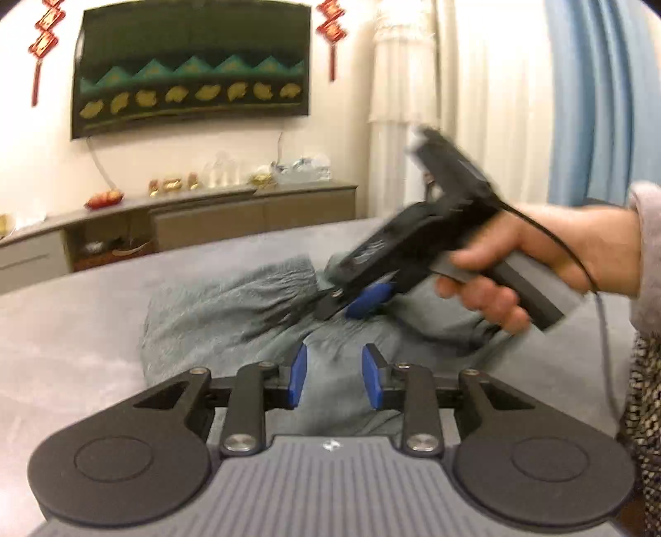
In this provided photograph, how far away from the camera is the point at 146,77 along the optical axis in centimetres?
111.8

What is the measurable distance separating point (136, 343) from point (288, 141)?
1.753 m

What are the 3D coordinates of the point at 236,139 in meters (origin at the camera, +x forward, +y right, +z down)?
(1.595, -0.562, -0.825)

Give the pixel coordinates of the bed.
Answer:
(62, 331)

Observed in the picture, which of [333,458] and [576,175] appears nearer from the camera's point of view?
[333,458]

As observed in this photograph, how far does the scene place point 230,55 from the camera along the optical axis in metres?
1.294

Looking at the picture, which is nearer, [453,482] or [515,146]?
[453,482]

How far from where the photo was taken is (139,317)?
317 mm

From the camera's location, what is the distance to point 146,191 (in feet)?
4.730

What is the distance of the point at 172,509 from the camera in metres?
0.041

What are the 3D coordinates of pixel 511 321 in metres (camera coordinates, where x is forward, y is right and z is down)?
(0.189, 0.125, 0.028)

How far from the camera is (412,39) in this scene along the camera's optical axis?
143.4 cm

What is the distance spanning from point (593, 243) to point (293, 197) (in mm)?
1538

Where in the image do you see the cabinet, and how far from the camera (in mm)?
(207,215), 1374 mm

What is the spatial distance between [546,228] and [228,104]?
172.4cm

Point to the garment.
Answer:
(231, 306)

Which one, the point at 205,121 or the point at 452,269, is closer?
the point at 452,269

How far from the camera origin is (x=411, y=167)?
1.794m

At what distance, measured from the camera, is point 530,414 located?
0.066m

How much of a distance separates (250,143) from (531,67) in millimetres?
1706
